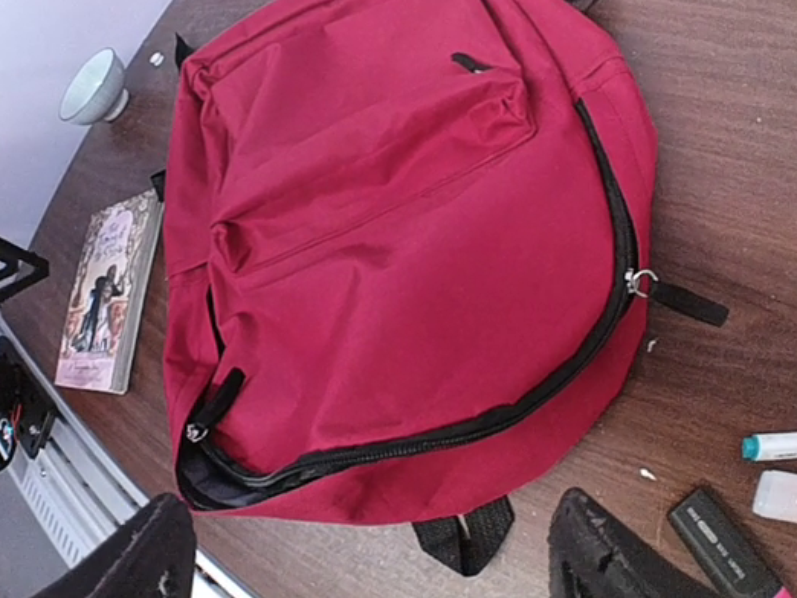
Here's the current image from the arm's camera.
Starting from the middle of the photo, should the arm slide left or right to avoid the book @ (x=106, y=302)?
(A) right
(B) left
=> A
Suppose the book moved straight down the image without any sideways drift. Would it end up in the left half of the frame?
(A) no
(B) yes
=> B
